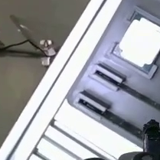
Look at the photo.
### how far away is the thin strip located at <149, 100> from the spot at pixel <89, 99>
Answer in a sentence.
I get 6.7 cm.

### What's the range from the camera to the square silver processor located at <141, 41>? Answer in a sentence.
Its depth is about 32.5 cm.

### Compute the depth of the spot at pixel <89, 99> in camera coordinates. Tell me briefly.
Approximately 33.4 cm.

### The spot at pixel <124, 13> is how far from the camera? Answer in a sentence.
Its depth is about 34.2 cm.

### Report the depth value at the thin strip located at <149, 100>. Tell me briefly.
33.2 cm.

